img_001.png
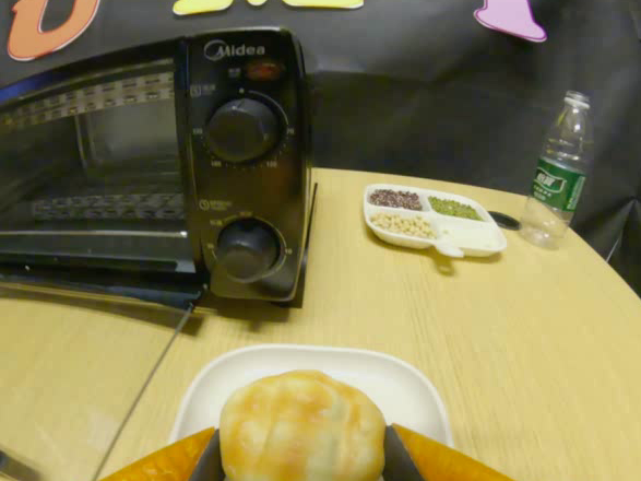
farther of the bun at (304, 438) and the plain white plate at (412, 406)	plain white plate
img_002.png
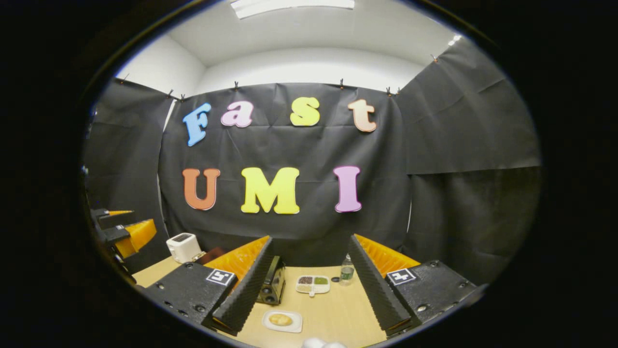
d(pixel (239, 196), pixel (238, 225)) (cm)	21.3
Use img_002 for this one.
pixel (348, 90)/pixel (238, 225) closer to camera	pixel (238, 225)
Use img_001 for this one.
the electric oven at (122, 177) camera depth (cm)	40.0
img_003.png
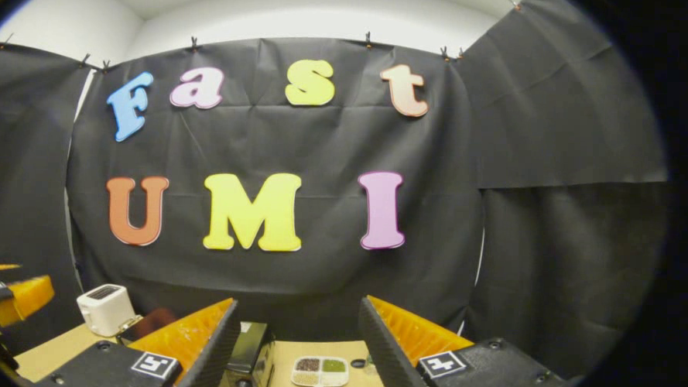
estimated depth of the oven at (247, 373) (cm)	33.8
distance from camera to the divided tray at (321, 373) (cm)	53.4
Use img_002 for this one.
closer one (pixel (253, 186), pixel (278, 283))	pixel (278, 283)
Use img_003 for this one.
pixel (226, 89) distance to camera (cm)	88.0
